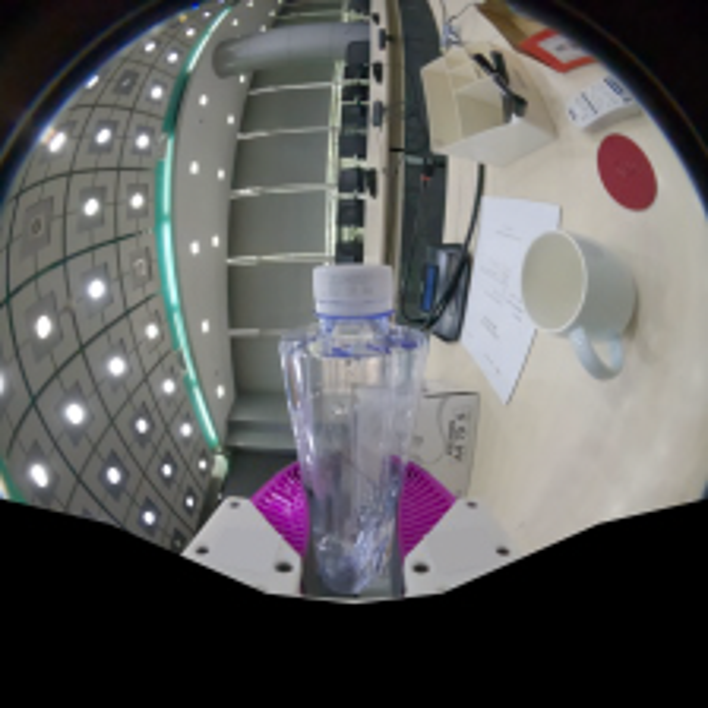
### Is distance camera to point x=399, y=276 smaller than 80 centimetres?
No

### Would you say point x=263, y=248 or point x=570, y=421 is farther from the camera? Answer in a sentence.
Point x=263, y=248 is deeper.

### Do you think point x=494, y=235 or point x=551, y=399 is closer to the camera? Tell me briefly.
Should be point x=551, y=399.

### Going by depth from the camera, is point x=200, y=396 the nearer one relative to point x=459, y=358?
No

